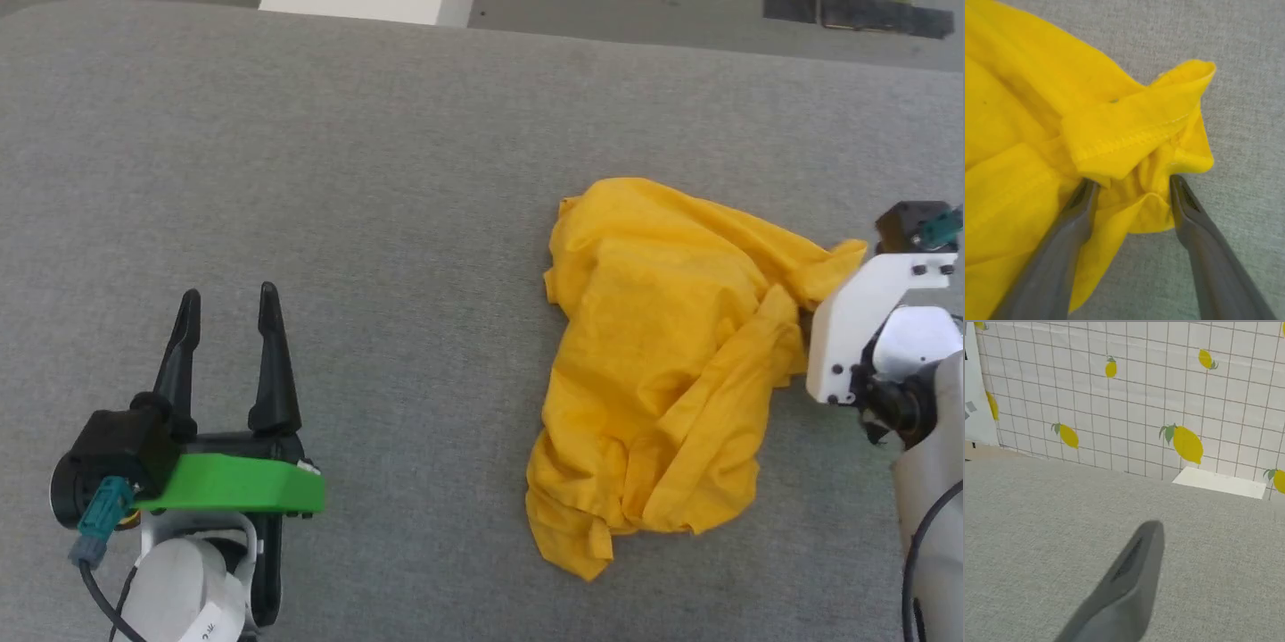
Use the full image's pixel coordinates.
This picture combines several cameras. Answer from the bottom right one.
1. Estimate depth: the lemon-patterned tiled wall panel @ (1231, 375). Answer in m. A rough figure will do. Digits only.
0.83
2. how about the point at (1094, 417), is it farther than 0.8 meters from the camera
Yes.
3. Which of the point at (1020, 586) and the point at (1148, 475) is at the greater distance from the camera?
point at (1148, 475)
